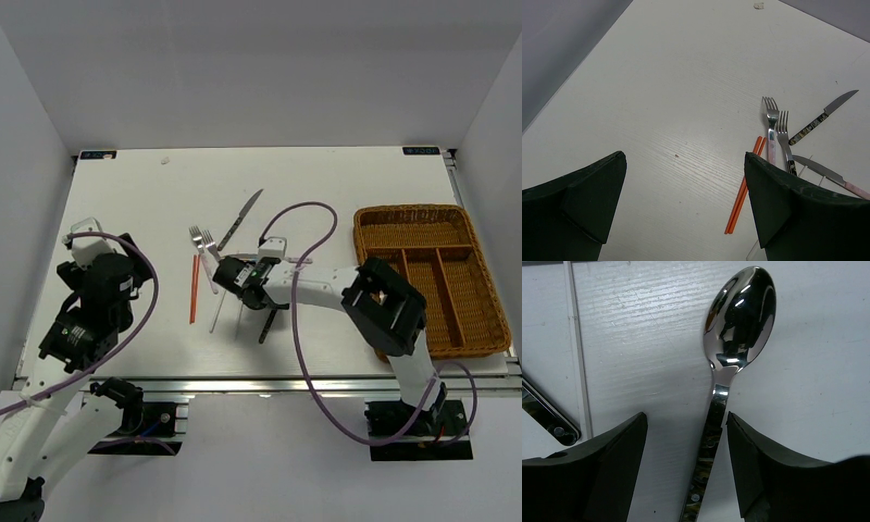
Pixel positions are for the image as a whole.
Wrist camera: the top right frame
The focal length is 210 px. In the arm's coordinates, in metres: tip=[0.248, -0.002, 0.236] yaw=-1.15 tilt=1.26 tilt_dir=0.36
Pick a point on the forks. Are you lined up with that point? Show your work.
Forks: at (772, 114)
Spot straight below the gripper: (666, 190)
Gap right in the picture ≈ 0.201 m
Gap up in the picture ≈ 0.147 m
Picture right, in the arm's axes = (cos(yaw), sin(yaw)) = (cos(-1.15), sin(-1.15)) = (0.408, -0.913)
Picture up, in the arm's axes = (-sin(yaw), cos(yaw)) = (0.913, 0.408)
Move = gap right * picture right + gap up * picture up = 0.201 * (0.408, -0.913) + 0.147 * (0.913, 0.408) = (0.216, -0.124) m
Target = tip + move = (0.248, -0.002) + (0.216, -0.124) = (0.464, -0.126) m
Distance to move = sqrt(0.216^2 + (-0.124)^2) = 0.249 m
Lined up (within 0.02 m)? 0.249 >= 0.02, so no
